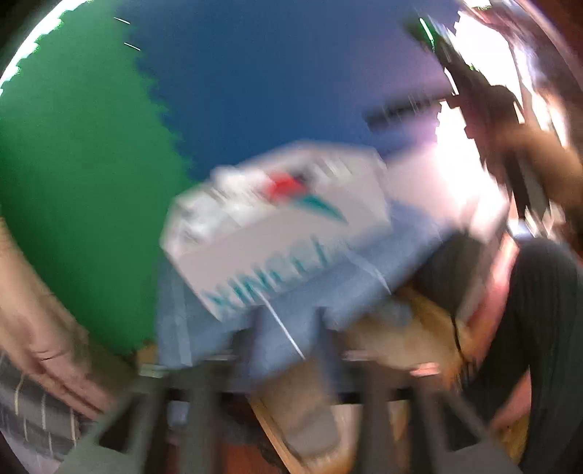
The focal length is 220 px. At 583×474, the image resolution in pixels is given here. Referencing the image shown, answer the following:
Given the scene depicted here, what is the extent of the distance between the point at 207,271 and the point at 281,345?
11.8cm

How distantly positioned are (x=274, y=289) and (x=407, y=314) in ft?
0.920

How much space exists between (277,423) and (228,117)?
2.257 feet

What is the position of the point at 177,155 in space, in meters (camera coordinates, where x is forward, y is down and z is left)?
(0.470, -0.236, 0.274)

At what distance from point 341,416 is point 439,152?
2.934ft

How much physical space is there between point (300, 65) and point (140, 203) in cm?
56.9

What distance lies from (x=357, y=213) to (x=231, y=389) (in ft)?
0.836

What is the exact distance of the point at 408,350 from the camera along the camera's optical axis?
0.364 m

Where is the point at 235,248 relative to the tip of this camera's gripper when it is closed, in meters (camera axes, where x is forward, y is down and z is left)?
(0.111, -0.037, 0.058)

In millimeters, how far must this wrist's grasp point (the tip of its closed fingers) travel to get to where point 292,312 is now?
144

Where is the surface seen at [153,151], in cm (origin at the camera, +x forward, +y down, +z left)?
(43.6, -24.5, 33.2)

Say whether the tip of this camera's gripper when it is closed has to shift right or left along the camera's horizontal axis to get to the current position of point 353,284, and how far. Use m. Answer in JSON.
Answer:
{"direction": "right", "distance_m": 0.082}

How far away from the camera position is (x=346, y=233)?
0.934ft

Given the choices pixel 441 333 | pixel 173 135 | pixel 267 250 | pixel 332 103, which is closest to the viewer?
pixel 267 250

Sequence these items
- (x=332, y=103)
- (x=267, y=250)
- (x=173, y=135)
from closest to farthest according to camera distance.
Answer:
(x=267, y=250) → (x=173, y=135) → (x=332, y=103)

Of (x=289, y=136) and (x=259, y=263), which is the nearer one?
(x=259, y=263)

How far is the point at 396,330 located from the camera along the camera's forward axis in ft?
1.322

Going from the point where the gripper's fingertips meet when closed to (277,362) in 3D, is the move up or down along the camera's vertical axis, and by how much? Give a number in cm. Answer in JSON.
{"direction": "down", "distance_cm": 8.5}

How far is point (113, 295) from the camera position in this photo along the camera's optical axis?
0.507 m

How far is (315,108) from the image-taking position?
55.3 centimetres

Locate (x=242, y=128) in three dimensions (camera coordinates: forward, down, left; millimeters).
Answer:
(505, -315, 119)

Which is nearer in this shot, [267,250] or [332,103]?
[267,250]

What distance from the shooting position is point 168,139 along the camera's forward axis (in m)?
0.440

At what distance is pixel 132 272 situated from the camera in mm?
519

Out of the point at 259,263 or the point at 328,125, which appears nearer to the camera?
the point at 259,263

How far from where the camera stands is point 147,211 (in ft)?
1.608

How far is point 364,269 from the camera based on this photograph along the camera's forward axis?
11.32 inches
